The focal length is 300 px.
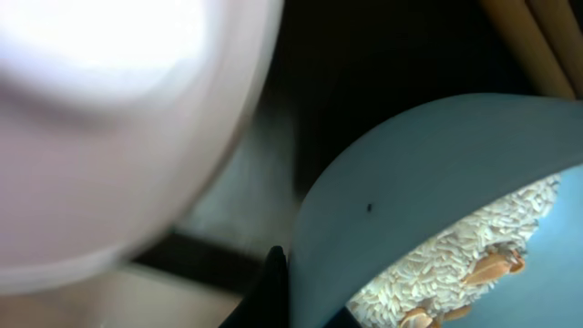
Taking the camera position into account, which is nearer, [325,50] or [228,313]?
[325,50]

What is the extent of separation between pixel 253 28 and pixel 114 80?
0.135ft

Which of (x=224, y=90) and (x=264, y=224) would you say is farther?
(x=264, y=224)

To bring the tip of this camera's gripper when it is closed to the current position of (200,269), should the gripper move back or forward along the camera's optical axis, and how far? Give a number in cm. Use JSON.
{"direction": "forward", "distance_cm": 3.9}

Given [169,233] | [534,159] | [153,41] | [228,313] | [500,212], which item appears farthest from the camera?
[228,313]

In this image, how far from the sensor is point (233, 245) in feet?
0.413

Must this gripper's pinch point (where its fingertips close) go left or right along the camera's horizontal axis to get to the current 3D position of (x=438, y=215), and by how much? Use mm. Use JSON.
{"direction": "right", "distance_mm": 28}

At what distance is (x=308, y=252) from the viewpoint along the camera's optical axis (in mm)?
75

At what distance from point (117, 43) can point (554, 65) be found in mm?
126

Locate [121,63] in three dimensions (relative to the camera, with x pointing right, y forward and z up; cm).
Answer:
(-4.5, 8.0, 2.7)

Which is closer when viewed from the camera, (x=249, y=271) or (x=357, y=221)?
(x=357, y=221)

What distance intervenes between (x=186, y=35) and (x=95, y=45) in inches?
0.96

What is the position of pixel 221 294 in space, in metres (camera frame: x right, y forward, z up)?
(-0.033, 0.144, -0.065)

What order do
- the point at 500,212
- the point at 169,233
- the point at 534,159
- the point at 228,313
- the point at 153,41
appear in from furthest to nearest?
the point at 228,313 → the point at 169,233 → the point at 500,212 → the point at 153,41 → the point at 534,159

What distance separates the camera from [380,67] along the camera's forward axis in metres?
0.088

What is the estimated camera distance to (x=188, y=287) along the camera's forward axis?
0.140m

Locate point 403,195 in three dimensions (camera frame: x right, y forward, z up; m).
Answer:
(0.025, 0.064, -0.007)

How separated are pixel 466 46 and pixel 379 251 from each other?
0.068 m

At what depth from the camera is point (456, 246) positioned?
10.2cm

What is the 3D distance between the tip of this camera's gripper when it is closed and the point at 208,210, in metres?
0.040

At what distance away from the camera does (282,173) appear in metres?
0.107

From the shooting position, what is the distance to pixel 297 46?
0.276 ft

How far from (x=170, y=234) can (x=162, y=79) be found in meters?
0.067

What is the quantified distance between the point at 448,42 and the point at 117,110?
9.9cm

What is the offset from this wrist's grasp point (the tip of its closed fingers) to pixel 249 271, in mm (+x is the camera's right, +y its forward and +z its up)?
(-18, 41, -15)

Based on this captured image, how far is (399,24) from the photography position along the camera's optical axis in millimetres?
82

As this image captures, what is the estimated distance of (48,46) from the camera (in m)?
0.079
